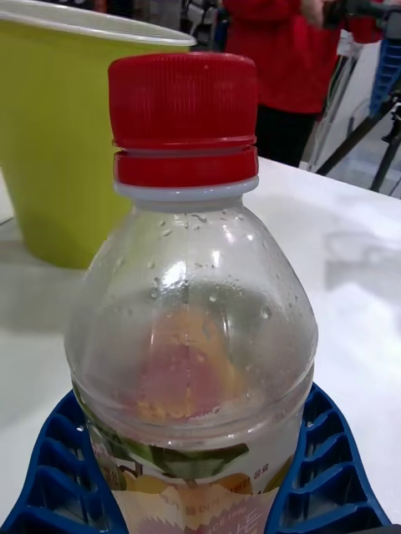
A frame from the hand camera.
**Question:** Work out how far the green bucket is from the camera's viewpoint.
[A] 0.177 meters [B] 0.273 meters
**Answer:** B

